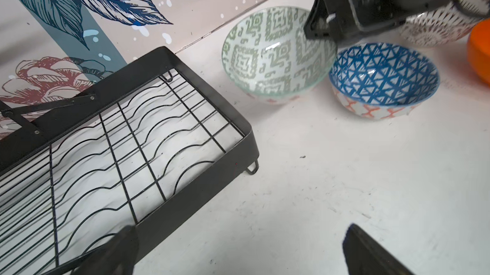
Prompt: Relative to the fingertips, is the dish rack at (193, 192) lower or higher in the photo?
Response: higher

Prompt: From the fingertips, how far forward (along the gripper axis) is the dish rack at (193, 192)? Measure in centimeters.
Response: 9.7 cm

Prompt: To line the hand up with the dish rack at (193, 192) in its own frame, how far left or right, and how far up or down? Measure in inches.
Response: left 1.7 in, down 2.9 in

